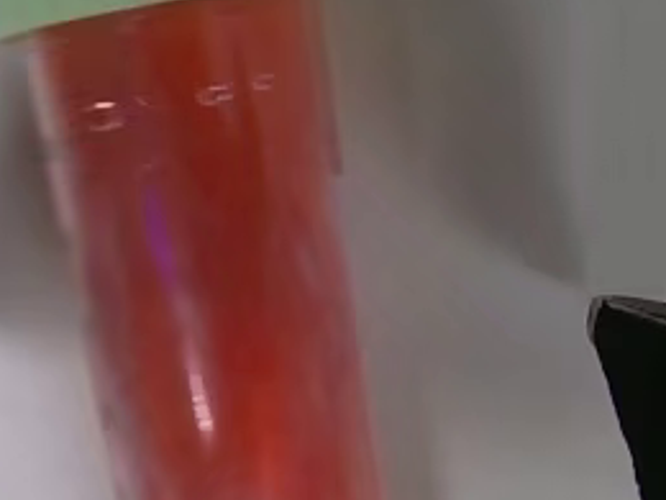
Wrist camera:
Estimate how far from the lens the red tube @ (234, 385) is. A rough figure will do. 9 cm
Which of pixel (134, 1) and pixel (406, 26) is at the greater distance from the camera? Pixel (406, 26)
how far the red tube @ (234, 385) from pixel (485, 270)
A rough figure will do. 3 cm
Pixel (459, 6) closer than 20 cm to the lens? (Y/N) Y
